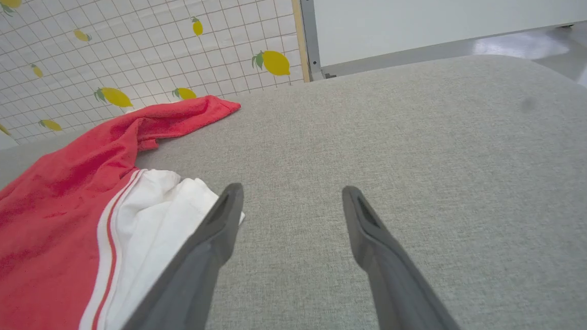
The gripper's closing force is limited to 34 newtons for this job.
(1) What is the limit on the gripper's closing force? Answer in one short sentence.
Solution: The closing force is limited to 34 newtons.
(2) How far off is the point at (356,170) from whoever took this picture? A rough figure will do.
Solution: 0.22 meters
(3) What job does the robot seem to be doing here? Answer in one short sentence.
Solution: It seems to be handling or folding a piece of cloth on a table.
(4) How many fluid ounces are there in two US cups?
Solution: 16 fluid ounces
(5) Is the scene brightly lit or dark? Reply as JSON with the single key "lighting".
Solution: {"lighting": "bright"}
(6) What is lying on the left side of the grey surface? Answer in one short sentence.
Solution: It is a crumpled red and white piece of fabric, possibly a garment.
